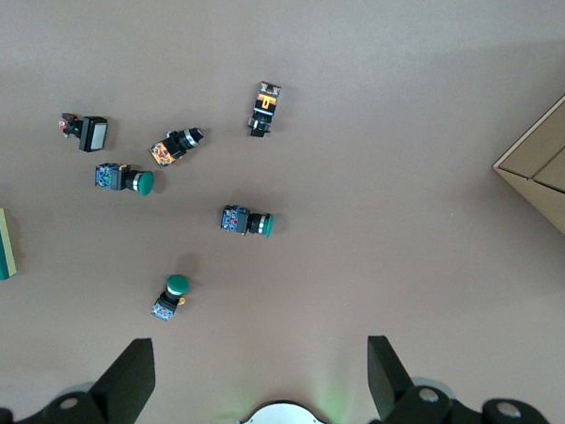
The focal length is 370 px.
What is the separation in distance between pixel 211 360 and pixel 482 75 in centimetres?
66.0

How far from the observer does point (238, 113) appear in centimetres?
53.8

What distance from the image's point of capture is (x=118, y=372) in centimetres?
12.1

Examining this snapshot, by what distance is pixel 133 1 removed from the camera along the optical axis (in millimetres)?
492

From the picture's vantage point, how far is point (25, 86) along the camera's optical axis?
1.744ft

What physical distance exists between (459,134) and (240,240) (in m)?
0.378

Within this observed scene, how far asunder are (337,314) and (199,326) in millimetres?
250

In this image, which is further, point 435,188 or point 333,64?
point 435,188

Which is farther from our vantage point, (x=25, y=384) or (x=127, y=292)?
(x=25, y=384)

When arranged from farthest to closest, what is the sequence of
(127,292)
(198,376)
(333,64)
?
1. (198,376)
2. (127,292)
3. (333,64)

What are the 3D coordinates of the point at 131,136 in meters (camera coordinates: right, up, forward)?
(-0.230, 0.115, 0.553)

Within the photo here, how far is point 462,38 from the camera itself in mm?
497

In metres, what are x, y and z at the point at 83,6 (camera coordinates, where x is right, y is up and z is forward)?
(-0.274, 0.283, 0.496)

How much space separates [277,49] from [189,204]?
271 millimetres

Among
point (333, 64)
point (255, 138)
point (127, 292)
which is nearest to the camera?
point (333, 64)

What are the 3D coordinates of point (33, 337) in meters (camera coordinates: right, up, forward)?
(-0.468, -0.237, 0.681)

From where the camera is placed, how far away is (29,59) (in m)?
0.519

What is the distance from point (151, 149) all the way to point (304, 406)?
0.565 m

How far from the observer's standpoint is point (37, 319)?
666mm

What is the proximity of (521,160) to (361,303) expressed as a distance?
1.099ft

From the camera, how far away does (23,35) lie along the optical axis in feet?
1.671

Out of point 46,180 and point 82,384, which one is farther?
point 82,384

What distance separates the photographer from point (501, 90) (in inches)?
20.42
